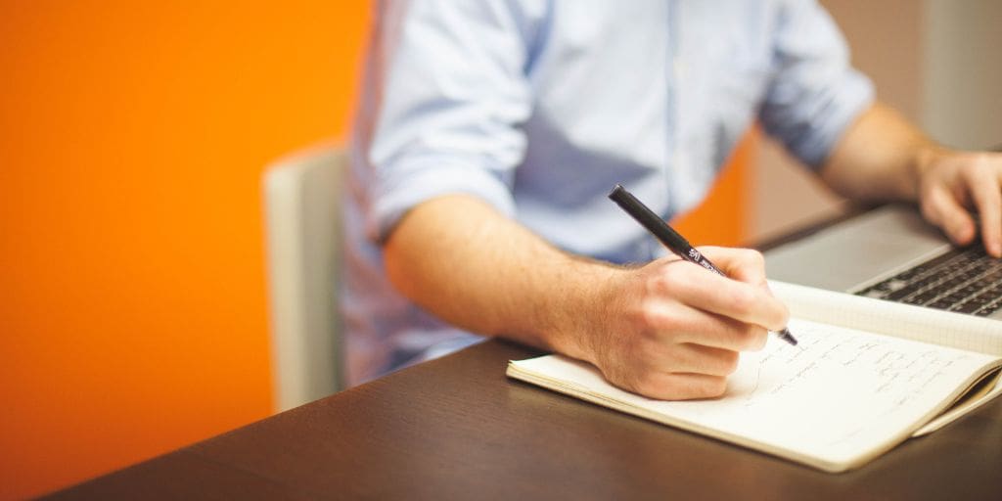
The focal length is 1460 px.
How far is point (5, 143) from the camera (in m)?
1.719
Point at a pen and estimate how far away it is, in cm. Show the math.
Location: (671, 239)
Edge pixels: (614, 189), (796, 342)
Apparent span = sqrt((796 - 614)**2 + (342 - 189)**2) = 238 px
Actual span ~ 14.6 cm
Depth = focal length * actual span / apparent span = 1460 * 14.6 / 238 = 89.6 cm
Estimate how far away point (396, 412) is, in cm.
87.7
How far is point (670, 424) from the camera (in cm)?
84.7
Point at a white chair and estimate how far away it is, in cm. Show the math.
Location: (304, 274)
Edge pixels: (300, 404), (306, 150)
Apparent span = sqrt((306 - 300)**2 + (404 - 150)**2) = 254 px
Actual span ~ 23.2 cm
Depth = focal length * actual span / apparent span = 1460 * 23.2 / 254 = 133.4 cm
